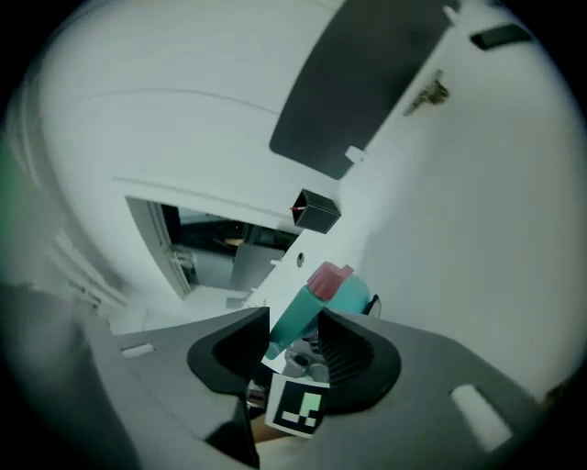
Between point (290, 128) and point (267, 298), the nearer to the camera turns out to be point (290, 128).
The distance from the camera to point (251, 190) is 0.64 metres.
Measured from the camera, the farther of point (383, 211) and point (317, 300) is point (383, 211).
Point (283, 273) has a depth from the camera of 0.70 metres.
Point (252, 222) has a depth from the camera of 0.76 metres.
